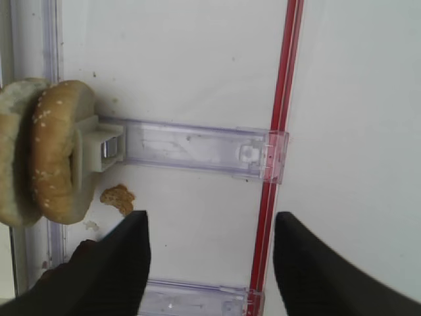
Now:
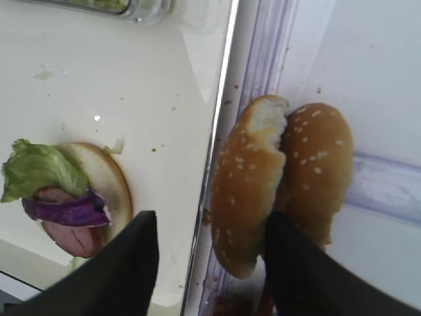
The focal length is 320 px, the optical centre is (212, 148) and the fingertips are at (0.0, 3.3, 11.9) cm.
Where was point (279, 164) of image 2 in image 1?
[13, 122]
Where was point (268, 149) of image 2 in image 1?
[3, 112]
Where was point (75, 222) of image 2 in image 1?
out of view
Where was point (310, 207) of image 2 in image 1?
[42, 154]
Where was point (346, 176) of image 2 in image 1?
[65, 126]
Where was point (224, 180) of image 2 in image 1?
out of view
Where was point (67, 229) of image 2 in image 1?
out of view
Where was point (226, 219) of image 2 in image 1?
out of view
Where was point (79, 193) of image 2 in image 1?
out of view
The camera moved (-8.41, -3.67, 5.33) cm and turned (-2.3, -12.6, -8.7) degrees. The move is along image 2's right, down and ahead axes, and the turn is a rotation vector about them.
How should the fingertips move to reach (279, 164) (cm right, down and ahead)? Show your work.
In image 1: (13, 122)
Lens distortion: small
Corrected for the turn = (13, 122) rotated by (2.3, 12.6, 8.7) degrees = (105, 90)
Parallax in x = 105 - 279 = -174 px
Pixels from centre = 105 - 212 = -107 px
Depth = (focal length * move right - pixels from centre * move ahead) / parallax = (320 * (-8.41) - (-107) * 5.33) / (-174) = (-2691.2 - (-570.31)) / (-174) = -2120.89 / (-174) = 12.2 cm
Right of the camera = (x - centre x) * depth / focal length = (279 - 212) * 12.2 / 320 = 2.6 cm
Down from the camera = (y - centre y) * depth / focal length = (164 - 148) * 12.2 / 320 = 0.6 cm
Offset = (right, down, depth) - fingertips = (2.6, 0.6, 12.2) - (0.0, 3.3, 11.9) = (2.6, -2.7, 0.3) cm
Is that point where the fingertips would close? no
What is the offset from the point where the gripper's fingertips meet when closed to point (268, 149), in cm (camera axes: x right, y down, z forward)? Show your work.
In image 1: (3, 112)
Lens distortion: small
Corrected for the turn = (3, 112) rotated by (2.3, 12.6, 8.7) degrees = (98, 80)
Parallax in x = 98 - 268 = -170 px
Pixels from centre = 98 - 212 = -114 px
Depth = (focal length * move right - pixels from centre * move ahead) / parallax = (320 * (-8.41) - (-114) * 5.33) / (-170) = (-2691.2 - (-607.62)) / (-170) = -2083.58 / (-170) = 12.3 cm
Right of the camera = (x - centre x) * depth / focal length = (268 - 212) * 12.3 / 320 = 2.2 cm
Down from the camera = (y - centre y) * depth / focal length = (149 - 148) * 12.3 / 320 = 0.0 cm
Offset = (right, down, depth) - fingertips = (2.2, 0.0, 12.3) - (0.0, 3.3, 11.9) = (2.2, -3.3, 0.4) cm
Is that point where the fingertips would close? no
